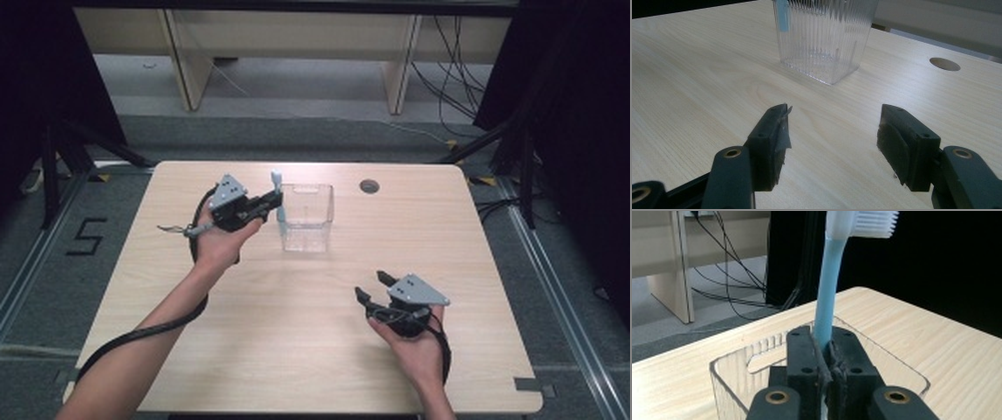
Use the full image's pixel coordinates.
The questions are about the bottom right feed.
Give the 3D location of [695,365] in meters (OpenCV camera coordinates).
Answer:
(-0.145, 0.059, 0.335)

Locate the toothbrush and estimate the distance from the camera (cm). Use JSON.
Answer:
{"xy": [826, 295], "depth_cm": 9.6}

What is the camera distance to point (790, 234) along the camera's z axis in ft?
4.492

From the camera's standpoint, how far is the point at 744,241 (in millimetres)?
1585

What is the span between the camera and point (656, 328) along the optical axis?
150.2cm

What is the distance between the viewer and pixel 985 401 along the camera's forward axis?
0.339 m

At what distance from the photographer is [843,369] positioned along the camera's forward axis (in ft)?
0.275

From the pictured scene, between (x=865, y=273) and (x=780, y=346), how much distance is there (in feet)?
3.647

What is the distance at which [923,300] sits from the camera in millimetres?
1126

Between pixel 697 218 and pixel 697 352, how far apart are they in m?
1.190

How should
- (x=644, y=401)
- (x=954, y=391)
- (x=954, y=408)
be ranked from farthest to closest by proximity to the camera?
(x=954, y=391), (x=954, y=408), (x=644, y=401)

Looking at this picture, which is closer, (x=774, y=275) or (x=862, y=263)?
(x=862, y=263)

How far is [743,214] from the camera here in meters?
1.517

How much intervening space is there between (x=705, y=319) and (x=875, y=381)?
164.9 cm

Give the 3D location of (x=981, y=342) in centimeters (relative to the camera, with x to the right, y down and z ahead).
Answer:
(24.5, 4.1, 45.7)

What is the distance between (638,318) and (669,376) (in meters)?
1.527

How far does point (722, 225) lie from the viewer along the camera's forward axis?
143.9 centimetres

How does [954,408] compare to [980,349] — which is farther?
[980,349]
